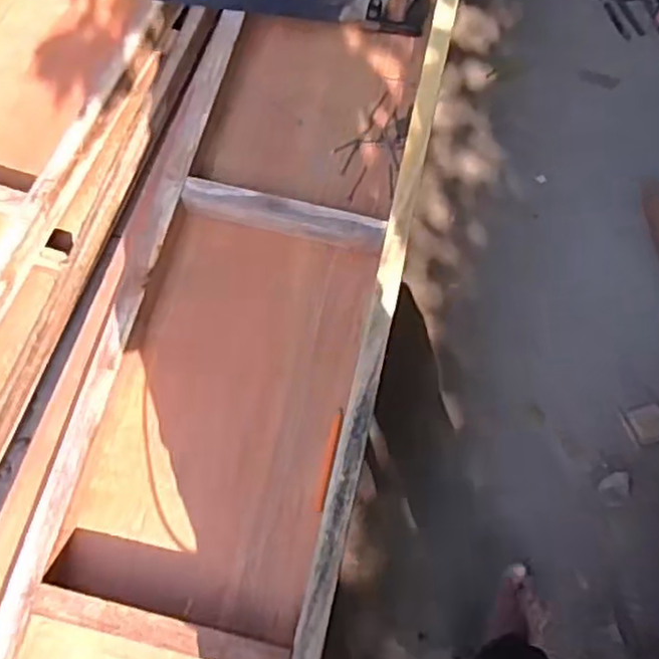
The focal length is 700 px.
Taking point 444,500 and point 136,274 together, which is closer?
point 136,274

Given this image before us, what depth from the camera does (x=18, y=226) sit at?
4.387ft

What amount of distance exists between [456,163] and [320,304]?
66.6 centimetres

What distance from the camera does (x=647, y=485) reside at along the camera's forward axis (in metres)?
1.259

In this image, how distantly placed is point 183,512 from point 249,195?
1.625ft

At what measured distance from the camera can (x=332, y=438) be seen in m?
1.004

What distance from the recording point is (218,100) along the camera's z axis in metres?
1.158

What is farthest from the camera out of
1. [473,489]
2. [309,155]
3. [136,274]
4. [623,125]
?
[623,125]

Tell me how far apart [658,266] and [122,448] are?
108.9 cm

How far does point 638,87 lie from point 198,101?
3.511 feet

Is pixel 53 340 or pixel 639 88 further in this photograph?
pixel 639 88

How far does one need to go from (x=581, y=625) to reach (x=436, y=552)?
0.255 m

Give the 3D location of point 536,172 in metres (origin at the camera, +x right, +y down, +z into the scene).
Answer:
(0.468, -0.358, 1.581)

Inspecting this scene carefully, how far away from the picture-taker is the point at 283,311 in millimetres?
1088

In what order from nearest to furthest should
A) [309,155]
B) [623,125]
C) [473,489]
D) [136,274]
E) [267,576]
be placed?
[267,576]
[136,274]
[309,155]
[473,489]
[623,125]

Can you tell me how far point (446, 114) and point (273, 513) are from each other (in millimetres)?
1013

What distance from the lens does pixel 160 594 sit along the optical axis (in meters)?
0.927

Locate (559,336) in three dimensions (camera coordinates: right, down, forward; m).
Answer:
(0.470, 0.011, 1.451)

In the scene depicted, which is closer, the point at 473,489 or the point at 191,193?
the point at 191,193

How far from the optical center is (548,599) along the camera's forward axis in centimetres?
122.3

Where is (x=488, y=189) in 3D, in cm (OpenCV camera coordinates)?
(35.2, -31.3, 155.0)

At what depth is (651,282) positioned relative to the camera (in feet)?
4.642

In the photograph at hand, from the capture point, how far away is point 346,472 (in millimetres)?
942
